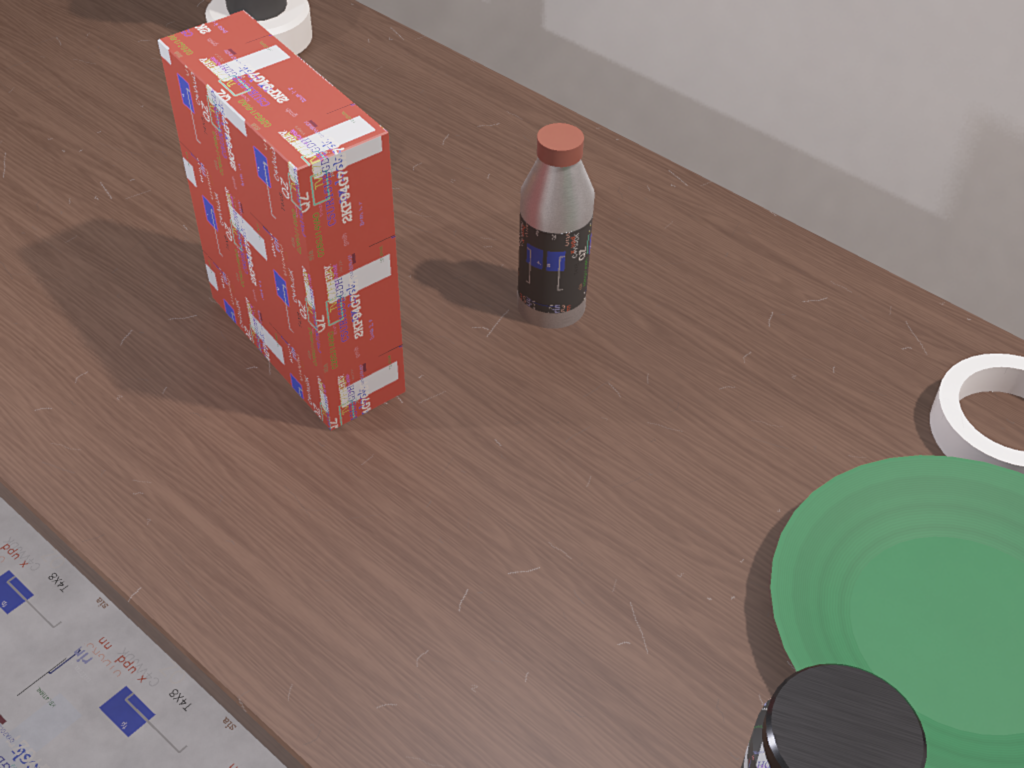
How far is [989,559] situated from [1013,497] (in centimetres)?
4.5

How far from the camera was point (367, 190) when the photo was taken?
702 mm

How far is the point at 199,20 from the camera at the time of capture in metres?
1.164

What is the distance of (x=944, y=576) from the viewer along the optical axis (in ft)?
2.417

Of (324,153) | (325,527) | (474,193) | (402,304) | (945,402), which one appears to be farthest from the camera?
(474,193)

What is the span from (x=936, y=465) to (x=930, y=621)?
107 millimetres

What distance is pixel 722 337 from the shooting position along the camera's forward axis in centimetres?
88.1

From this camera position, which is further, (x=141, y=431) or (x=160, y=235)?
(x=160, y=235)

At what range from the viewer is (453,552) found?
748 millimetres

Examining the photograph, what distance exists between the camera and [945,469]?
773mm

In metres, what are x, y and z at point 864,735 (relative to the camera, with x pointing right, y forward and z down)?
(0.153, 0.536, 0.152)

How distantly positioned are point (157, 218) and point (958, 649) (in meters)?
0.652

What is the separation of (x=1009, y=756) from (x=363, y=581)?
1.208ft

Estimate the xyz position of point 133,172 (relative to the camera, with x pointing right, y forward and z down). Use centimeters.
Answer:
(-30.7, 100.1, -17.1)

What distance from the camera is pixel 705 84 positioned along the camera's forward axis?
1.313 m

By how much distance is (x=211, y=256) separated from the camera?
33.71 inches

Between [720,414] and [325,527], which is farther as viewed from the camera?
[720,414]
